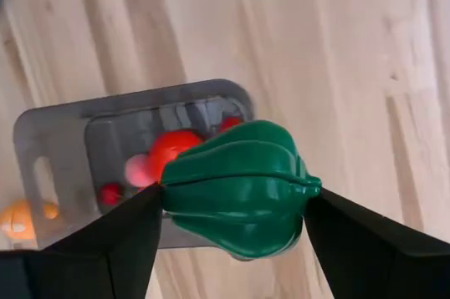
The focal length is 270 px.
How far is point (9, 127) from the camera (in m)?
0.311
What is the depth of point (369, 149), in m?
0.258
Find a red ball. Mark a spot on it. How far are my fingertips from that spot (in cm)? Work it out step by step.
Where the fingertips would meet: pixel (237, 196), depth ≈ 10.9 cm
Red ball: pixel (174, 141), depth ≈ 24.1 cm
Ahead = object depth - fingertip depth = 24.1 - 10.9 = 13.2 cm
Right of the fingertips ≈ -4.3 cm
Down from the fingertips ≈ -2.6 cm
Distance = √(ahead² + right² + down²) = √(13.2² + (-4.3)² + (-2.6)²) = 14.1 cm
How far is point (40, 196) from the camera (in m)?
0.238
